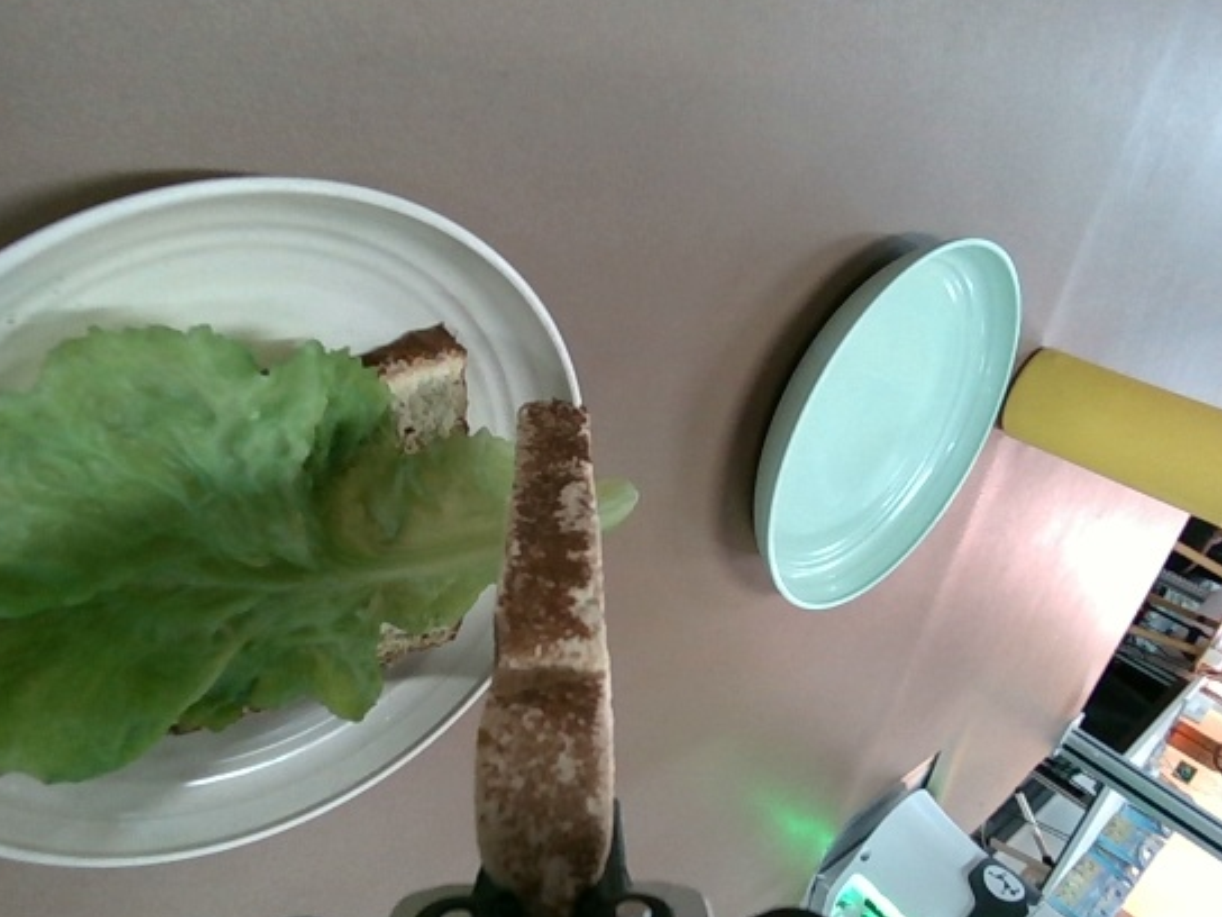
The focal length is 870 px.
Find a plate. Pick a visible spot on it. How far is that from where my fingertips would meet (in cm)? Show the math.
Where the fingertips would meet: pixel (563, 849), depth ≈ 16.4 cm
Plate: pixel (883, 421), depth ≈ 46.7 cm
Ahead = object depth - fingertip depth = 46.7 - 16.4 = 30.3 cm
Right of the fingertips ≈ 15.3 cm
Down from the fingertips ≈ -11.5 cm
Distance = √(ahead² + right² + down²) = √(30.3² + 15.3² + (-11.5)²) = 35.8 cm
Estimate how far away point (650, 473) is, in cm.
36.2
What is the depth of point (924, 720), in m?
0.81
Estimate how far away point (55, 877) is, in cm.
26.2
